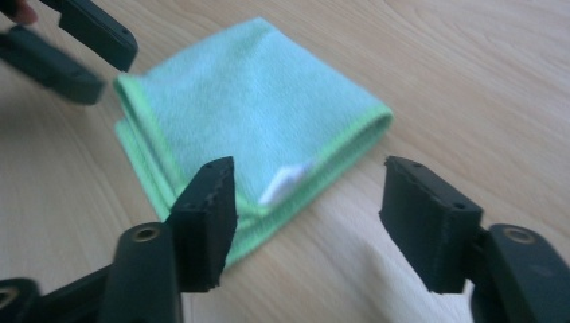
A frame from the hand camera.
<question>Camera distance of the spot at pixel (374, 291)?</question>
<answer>5.0 in</answer>
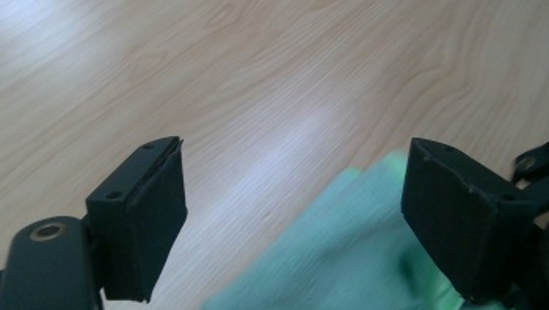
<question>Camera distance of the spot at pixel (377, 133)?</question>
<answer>9.2 in</answer>
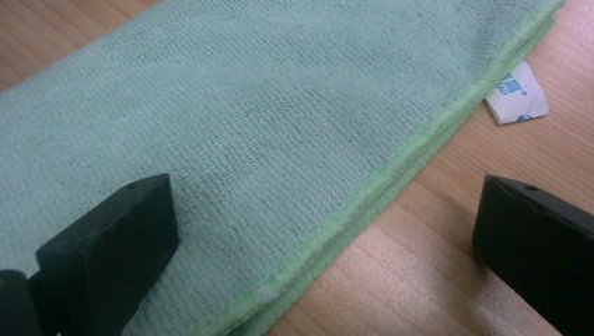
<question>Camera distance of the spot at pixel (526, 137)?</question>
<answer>4.4 in</answer>
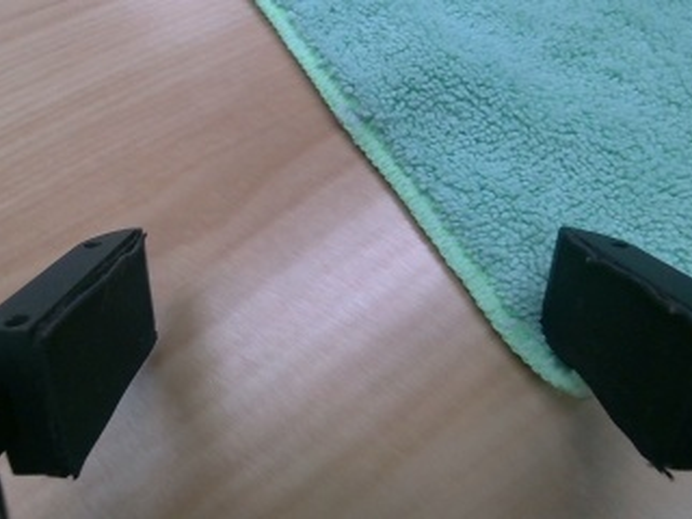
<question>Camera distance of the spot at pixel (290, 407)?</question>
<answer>3.9 in</answer>
